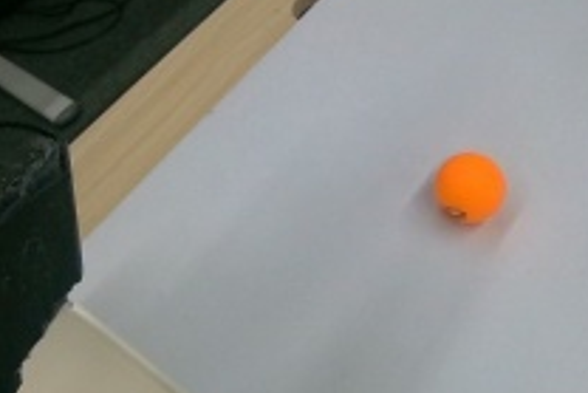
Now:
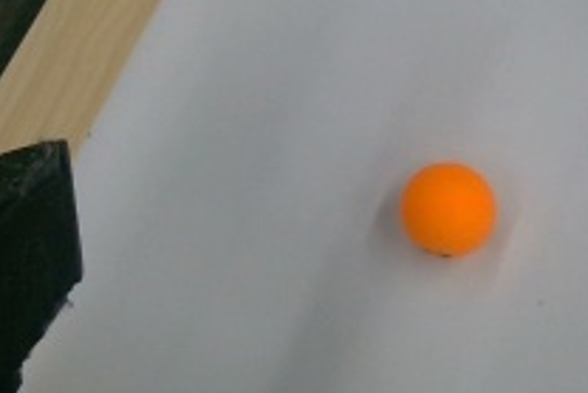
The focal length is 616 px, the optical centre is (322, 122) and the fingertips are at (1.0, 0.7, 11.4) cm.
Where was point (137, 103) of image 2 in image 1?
[248, 99]
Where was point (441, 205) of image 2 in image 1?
[463, 179]
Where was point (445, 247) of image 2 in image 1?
[462, 206]
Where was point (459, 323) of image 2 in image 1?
[465, 276]
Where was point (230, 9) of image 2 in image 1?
[331, 51]
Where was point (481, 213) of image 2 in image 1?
[495, 188]
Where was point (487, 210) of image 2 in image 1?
[499, 187]
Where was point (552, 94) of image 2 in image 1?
[562, 131]
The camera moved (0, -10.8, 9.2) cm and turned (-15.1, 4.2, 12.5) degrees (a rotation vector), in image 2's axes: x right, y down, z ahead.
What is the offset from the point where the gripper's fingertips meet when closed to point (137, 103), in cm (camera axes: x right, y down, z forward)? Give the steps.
Match in image 1: (248, 99)
Lens distortion: small
With the camera's turn undone = (248, 99) rotated by (15.1, -4.2, -12.5) degrees = (176, -46)
Disparity in y = -46 − 103 = -149 px
Pixels from centre = -46 − 122 = -168 px
Depth = (focal length × move down − pixels from centre × move ahead) ÷ disparity = (616 × (-10.8) − (-168) × 9.2) ÷ (-149) = (-6652.8 − (-1545.6)) ÷ (-149) = -5107.2 ÷ (-149) = 34.3 cm
Right of the camera = (x − centre x) × depth ÷ focal length = (137 − 322) × 34.3 ÷ 616 = -10.3 cm
Down from the camera = (y − centre y) × depth ÷ focal length = (103 − 122) × 34.3 ÷ 616 = -1.1 cm
Offset = (right, down, depth) − fingertips = (-10.3, -1.1, 34.3) − (1.0, 0.7, 11.4) = (-11.3, -1.8, 22.9) cm
Between the fingers? no
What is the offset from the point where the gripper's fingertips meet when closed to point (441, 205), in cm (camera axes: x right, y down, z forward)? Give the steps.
Match in image 1: (463, 179)
Lens distortion: small
With the camera's turn undone = (463, 179) rotated by (15.1, -4.2, -12.5) degrees = (409, -10)
Disparity in y = -10 − 205 = -215 px
Pixels from centre = -10 − 122 = -132 px
Depth = (focal length × move down − pixels from centre × move ahead) ÷ disparity = (616 × (-10.8) − (-132) × 9.2) ÷ (-215) = (-6652.8 − (-1214.4)) ÷ (-215) = -5438.4 ÷ (-215) = 25.3 cm
Right of the camera = (x − centre x) × depth ÷ focal length = (441 − 322) × 25.3 ÷ 616 = 4.9 cm
Down from the camera = (y − centre y) × depth ÷ focal length = (205 − 122) × 25.3 ÷ 616 = 3.4 cm
Offset = (right, down, depth) − fingertips = (4.9, 3.4, 25.3) − (1.0, 0.7, 11.4) = (3.9, 2.7, 13.9) cm
Between the fingers? no
